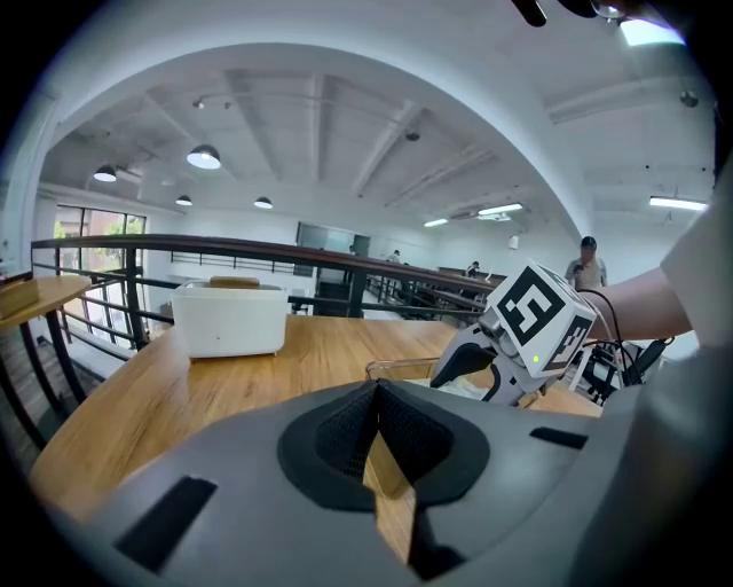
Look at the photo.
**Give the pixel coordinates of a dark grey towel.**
no dark grey towel in view

